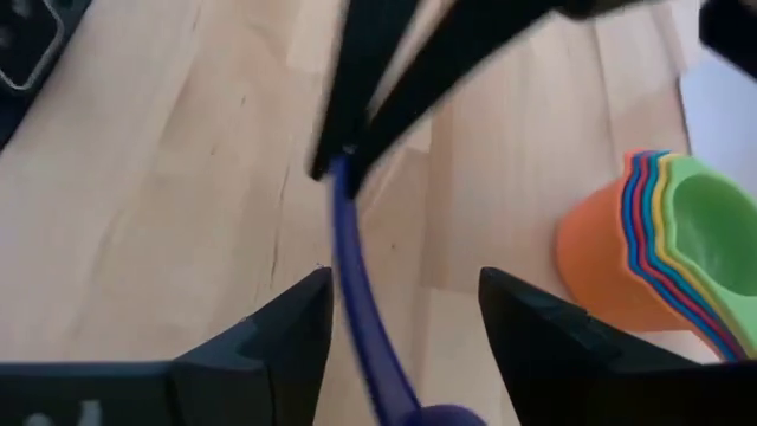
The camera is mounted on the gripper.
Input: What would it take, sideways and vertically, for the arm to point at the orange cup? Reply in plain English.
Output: Correction is 109 mm to the right and 48 mm down.
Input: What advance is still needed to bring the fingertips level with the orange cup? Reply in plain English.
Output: 72 mm forward.
